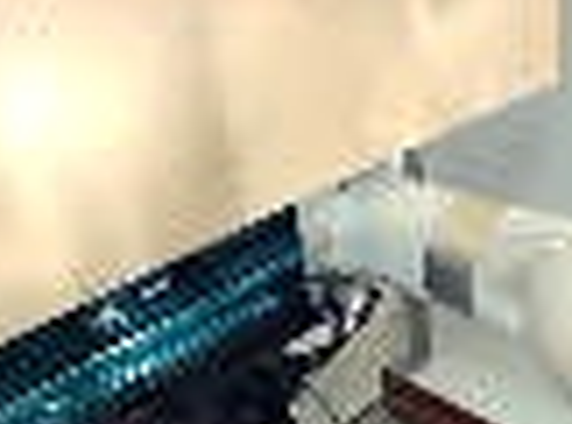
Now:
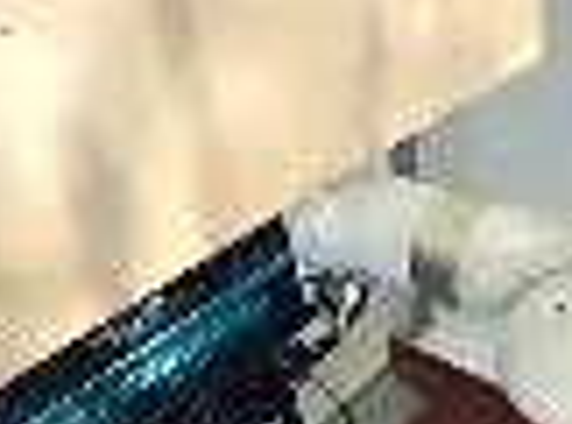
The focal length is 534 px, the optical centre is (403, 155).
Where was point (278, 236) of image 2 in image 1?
[288, 230]
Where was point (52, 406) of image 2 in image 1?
[38, 385]
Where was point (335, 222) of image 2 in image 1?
[347, 219]
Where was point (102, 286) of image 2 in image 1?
[102, 262]
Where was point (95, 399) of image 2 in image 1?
[83, 384]
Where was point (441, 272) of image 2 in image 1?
[455, 276]
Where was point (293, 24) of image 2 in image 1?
[312, 19]
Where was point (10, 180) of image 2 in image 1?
[20, 140]
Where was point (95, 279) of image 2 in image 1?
[96, 253]
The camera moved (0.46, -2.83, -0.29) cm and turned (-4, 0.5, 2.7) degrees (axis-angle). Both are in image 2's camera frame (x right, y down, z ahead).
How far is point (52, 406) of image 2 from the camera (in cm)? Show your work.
In image 1: (38, 385)
Lens distortion: too large to triangulate
Estimated depth ~ 32.2 cm
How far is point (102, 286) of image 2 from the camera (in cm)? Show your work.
In image 1: (102, 262)
Lens distortion: too large to triangulate
Estimated depth ~ 29.6 cm
